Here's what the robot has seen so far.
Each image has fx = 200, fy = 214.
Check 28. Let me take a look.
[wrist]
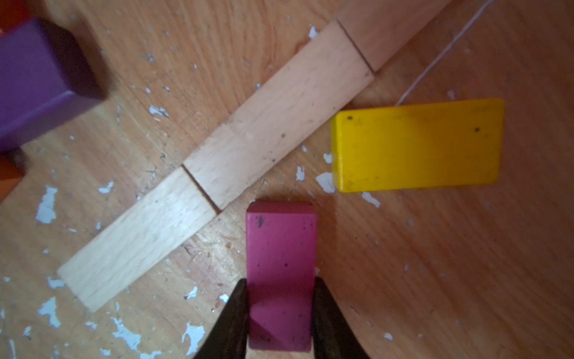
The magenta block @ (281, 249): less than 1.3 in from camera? no
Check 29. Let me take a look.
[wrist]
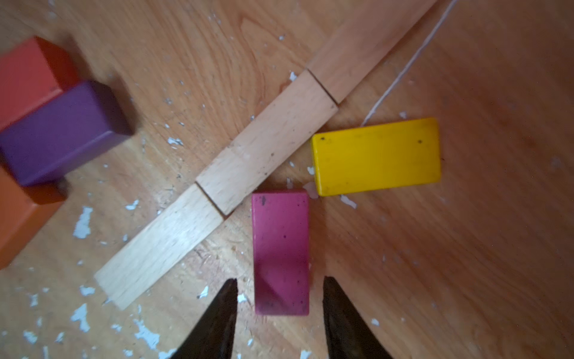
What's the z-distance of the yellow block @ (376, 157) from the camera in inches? 3.9 in
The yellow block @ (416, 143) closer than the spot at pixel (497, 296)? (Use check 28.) yes
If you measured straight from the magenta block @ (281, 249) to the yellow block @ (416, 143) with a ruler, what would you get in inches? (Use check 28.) 2.5 in
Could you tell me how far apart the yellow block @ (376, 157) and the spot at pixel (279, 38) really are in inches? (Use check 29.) 3.1 in
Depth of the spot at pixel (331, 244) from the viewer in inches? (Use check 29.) 4.6 in
